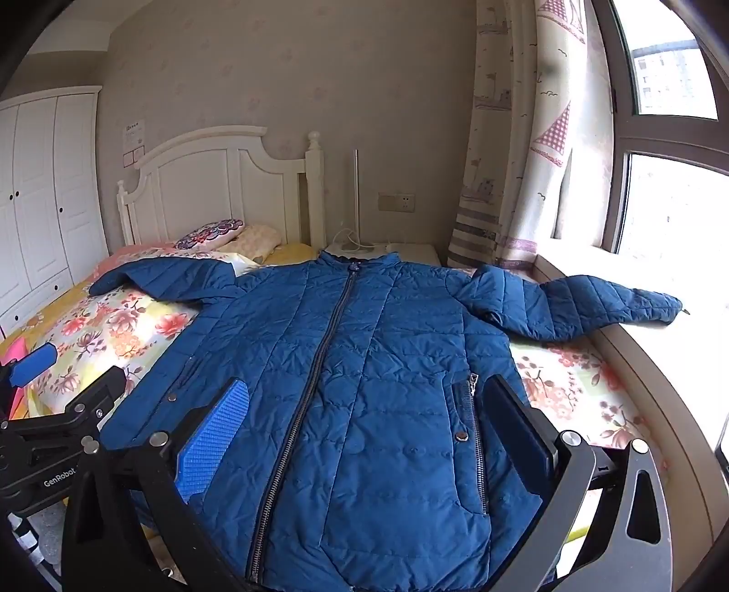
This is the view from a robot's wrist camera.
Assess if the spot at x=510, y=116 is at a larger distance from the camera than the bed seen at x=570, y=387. yes
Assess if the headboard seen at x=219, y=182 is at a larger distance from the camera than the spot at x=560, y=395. yes
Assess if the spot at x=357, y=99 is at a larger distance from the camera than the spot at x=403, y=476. yes
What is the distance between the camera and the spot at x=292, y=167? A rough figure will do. 1.20 metres
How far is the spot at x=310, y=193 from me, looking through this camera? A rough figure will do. 1.25 metres
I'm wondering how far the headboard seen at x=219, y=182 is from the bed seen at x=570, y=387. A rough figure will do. 1.62 metres
